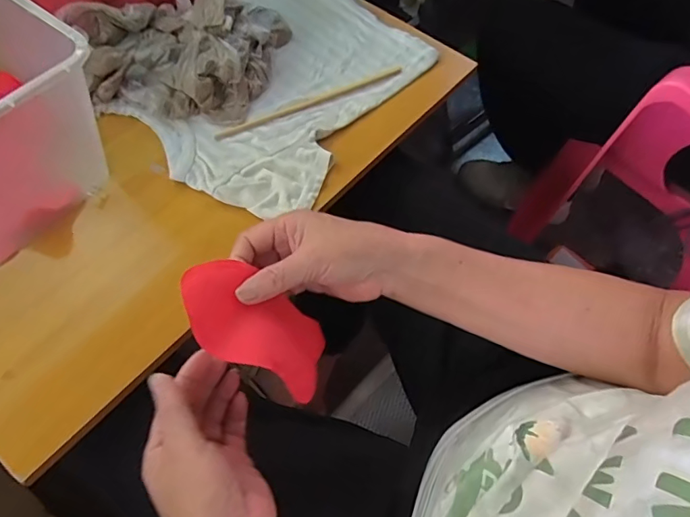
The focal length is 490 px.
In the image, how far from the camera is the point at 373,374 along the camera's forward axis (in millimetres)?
552

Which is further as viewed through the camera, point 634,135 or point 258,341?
point 634,135

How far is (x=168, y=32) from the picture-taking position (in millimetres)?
550

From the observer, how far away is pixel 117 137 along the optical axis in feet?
1.644

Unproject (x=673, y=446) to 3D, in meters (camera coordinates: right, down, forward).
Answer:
(0.150, 0.086, 0.224)

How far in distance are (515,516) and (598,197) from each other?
971 mm

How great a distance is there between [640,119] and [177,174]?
1.946 feet

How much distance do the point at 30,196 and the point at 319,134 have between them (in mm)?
279

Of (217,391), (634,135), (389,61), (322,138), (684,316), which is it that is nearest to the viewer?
(684,316)

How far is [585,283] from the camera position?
1.204 ft

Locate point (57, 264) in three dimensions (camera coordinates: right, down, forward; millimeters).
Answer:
(-262, 5, 448)

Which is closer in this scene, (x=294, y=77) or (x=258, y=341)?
(x=258, y=341)

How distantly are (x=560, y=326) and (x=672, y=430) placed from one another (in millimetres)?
135

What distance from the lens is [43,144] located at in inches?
17.80

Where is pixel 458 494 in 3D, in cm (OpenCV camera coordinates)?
(7.4, 15.4, 32.1)

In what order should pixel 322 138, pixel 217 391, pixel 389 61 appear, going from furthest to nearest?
pixel 389 61, pixel 322 138, pixel 217 391

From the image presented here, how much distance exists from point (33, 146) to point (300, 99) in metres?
0.260

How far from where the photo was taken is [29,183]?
45.3 centimetres

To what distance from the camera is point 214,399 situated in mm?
371

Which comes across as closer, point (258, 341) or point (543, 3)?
point (258, 341)

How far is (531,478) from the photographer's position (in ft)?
0.933

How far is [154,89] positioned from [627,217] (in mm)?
997

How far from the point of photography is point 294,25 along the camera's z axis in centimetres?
59.8
